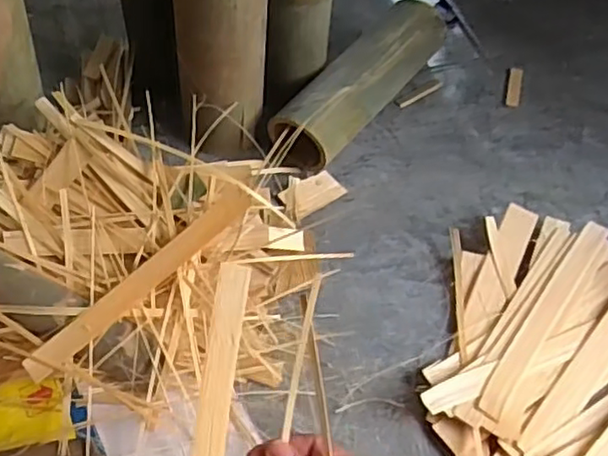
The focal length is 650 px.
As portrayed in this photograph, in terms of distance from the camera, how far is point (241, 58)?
716 millimetres

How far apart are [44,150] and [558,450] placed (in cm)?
58.0

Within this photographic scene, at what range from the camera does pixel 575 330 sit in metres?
0.730

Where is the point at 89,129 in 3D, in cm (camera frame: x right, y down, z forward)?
(-23.5, -10.8, 68.2)

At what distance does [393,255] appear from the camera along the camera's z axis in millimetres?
772

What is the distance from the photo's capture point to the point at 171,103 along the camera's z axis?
79.2 centimetres

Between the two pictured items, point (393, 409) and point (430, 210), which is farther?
point (430, 210)

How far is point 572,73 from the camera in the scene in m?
0.937

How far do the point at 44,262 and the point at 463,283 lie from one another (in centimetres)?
44.5

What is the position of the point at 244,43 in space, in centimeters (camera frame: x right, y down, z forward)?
(-6.6, -19.9, 70.3)

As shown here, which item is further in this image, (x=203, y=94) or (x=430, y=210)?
(x=430, y=210)

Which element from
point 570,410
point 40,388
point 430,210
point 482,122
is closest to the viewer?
point 40,388

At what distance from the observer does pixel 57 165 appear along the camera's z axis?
0.654 m

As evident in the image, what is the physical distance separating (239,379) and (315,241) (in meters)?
0.192

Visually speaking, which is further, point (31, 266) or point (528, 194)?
point (528, 194)

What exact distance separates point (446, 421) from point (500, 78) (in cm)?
50.0

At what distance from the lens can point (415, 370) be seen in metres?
0.691

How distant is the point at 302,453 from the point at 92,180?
366 mm

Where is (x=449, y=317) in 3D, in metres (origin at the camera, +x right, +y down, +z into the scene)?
(0.147, 0.094, 0.731)

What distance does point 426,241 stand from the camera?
78.5 cm

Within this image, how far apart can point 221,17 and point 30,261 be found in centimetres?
31.6

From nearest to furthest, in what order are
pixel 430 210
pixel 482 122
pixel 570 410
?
pixel 570 410 → pixel 430 210 → pixel 482 122

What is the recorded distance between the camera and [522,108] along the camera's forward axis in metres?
0.919
